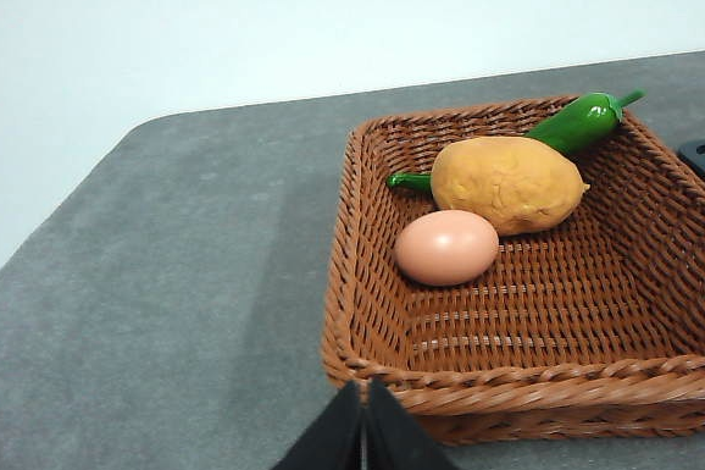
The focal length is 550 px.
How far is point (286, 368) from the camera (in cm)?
30.2
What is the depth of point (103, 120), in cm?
71.2
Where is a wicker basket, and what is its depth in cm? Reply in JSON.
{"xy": [368, 324], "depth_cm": 25.4}
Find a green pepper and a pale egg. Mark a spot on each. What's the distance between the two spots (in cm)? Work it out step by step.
Green pepper: pixel (582, 120), depth ≈ 36.7 cm
Pale egg: pixel (445, 247), depth ≈ 30.6 cm
Offset in the image plane ≈ 13.0 cm
Depth offset = 36.7 - 30.6 = 6.1 cm
Total distance = √(offset in the image plane² + depth offset²) = √(13.0² + 6.1²) = 14.4 cm
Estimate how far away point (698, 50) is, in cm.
70.2
